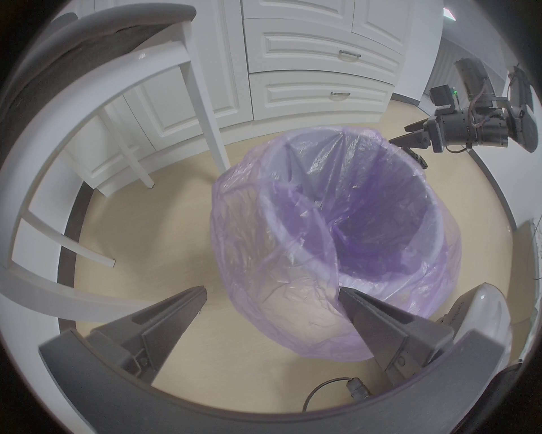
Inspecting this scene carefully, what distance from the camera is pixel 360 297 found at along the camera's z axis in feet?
0.22

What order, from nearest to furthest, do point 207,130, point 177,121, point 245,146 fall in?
point 207,130, point 177,121, point 245,146

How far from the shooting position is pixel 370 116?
0.64 meters

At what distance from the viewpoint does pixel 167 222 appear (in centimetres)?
40.0

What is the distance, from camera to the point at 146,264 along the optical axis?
1.099 feet

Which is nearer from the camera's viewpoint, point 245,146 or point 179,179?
point 179,179

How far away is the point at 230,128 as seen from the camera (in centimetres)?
51.2

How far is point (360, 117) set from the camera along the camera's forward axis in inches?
24.87

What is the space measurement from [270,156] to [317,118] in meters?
0.63

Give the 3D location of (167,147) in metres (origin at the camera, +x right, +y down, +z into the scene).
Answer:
(-0.404, -0.273, 0.465)

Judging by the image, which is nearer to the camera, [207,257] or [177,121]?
[207,257]

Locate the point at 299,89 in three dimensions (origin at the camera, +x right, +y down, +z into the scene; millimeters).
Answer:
(108, -490, 443)

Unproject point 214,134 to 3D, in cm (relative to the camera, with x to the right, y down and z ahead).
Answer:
(-11.4, -16.8, 26.0)

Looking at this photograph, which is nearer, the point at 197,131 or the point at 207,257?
the point at 207,257

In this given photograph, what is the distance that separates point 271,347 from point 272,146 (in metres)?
0.37

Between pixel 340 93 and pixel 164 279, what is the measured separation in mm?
934

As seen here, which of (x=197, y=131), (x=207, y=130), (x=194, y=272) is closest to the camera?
(x=207, y=130)

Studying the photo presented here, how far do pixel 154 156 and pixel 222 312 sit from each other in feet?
2.01

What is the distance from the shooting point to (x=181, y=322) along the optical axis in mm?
62

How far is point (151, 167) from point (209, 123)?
47.7cm

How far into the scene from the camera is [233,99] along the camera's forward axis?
412 mm

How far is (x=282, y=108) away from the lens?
1.630 feet

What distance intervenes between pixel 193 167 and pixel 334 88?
67.3cm
